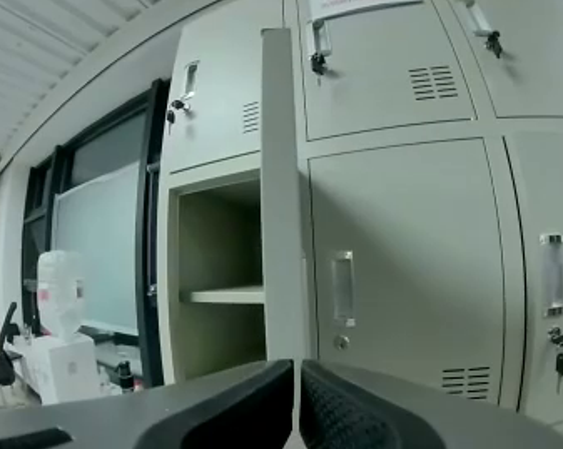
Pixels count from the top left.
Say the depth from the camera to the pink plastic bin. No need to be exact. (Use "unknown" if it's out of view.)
unknown
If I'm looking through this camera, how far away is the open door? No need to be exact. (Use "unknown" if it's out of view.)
118 millimeters
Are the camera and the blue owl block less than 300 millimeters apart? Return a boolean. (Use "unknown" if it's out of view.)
unknown
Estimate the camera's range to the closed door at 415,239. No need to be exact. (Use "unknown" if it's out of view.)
311 millimeters
